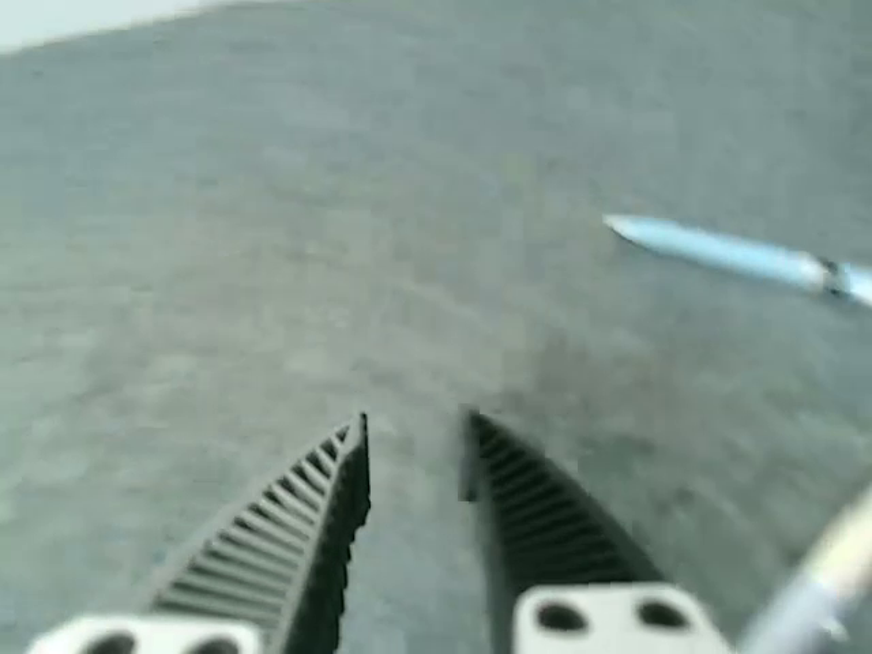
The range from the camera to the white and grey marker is 0.225 m.
